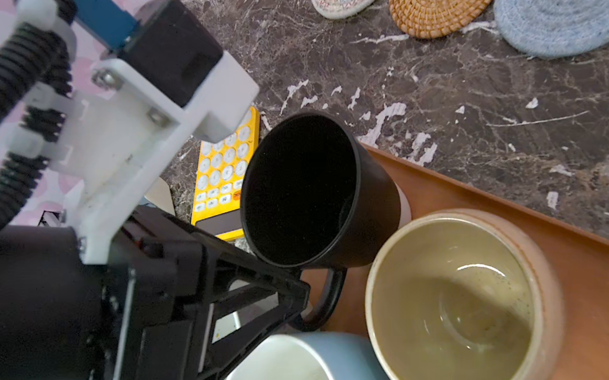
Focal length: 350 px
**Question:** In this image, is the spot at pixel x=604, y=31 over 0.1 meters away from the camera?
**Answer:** yes

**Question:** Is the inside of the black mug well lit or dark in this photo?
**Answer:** The inside of the black mug is very dark, with almost no detail visible.

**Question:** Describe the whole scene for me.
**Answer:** A black gripper with a white mount reaches in from the left toward a group of cups on a dark, marbled surface. A black mug, a cream cup and a pale blue cup stand close together by a brown tray-like surface. A yellow calculator lies nearby, and three round mats or coasters are partly visible along the top edge.

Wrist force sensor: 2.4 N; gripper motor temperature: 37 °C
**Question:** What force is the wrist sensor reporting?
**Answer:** The wrist force sensor is reporting 2.4 N.

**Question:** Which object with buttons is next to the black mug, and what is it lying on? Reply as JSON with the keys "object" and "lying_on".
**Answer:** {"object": "yellow calculator", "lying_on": "dark marbled surface"}

